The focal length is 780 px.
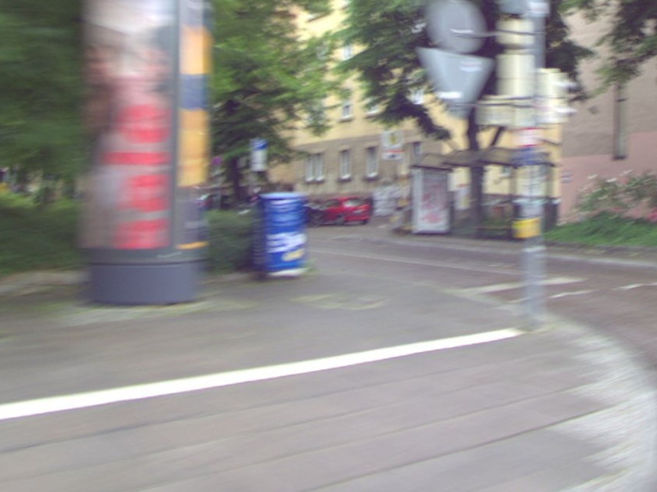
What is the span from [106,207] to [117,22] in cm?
217

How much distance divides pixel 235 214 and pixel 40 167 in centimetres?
362

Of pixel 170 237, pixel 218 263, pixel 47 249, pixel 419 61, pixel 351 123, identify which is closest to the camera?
pixel 170 237

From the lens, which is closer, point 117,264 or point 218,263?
point 117,264

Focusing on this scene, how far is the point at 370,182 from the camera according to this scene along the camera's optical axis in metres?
43.9

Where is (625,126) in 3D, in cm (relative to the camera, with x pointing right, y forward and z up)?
(1196, 3005, 464)

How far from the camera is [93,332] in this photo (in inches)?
330

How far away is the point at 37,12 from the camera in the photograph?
11.8m

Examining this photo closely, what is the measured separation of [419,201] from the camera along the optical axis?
25.4 m

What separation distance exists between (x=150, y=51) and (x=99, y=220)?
208 cm

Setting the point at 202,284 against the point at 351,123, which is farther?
the point at 351,123

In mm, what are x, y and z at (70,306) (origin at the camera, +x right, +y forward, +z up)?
(-3070, 9839, -687)

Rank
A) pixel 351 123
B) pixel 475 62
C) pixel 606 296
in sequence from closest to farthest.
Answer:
pixel 475 62, pixel 606 296, pixel 351 123

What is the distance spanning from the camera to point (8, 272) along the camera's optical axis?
11524 millimetres

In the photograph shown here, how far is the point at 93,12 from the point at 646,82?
24326 millimetres

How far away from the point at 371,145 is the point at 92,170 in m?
34.9

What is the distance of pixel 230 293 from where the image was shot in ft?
36.5

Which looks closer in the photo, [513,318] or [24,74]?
[513,318]

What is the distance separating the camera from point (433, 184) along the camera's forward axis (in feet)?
84.3

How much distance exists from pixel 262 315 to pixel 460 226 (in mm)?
17761

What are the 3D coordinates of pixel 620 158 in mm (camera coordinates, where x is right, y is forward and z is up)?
(11606, 29723, 3338)

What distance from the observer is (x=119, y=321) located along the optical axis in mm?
8987

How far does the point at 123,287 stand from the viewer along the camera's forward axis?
970 cm
